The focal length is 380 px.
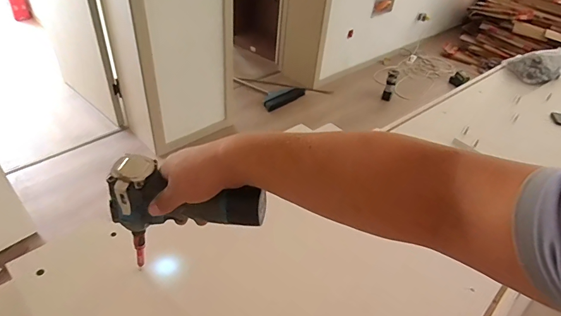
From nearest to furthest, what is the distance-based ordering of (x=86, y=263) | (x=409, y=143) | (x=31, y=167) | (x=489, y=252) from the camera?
1. (x=489, y=252)
2. (x=409, y=143)
3. (x=86, y=263)
4. (x=31, y=167)

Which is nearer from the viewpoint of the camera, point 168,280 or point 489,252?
point 489,252

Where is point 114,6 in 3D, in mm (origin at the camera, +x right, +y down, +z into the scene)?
(-919, -839, 2084)

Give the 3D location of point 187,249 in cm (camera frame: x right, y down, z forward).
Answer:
(-15.9, 15.6, 64.1)

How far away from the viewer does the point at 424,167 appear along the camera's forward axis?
339 mm

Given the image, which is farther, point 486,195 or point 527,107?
point 527,107

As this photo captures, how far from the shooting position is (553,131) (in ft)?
4.855

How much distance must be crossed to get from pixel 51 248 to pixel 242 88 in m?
2.334

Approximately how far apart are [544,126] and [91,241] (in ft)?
5.341

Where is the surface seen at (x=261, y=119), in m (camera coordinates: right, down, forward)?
(-0.143, -0.285, 2.798)

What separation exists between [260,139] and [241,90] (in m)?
2.466

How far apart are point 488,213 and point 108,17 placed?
2.429 m

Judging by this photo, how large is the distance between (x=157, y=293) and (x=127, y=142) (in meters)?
2.089

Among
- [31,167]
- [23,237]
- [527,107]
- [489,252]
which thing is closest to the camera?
[489,252]

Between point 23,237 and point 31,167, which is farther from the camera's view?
point 31,167

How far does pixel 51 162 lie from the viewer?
229.6cm

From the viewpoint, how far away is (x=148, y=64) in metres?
2.201

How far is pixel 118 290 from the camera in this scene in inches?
23.47

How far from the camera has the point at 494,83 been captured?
1.778m

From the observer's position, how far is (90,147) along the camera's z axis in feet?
7.781

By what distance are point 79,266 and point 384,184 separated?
0.517 meters

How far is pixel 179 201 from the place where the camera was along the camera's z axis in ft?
1.477

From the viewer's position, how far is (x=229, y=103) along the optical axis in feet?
8.717
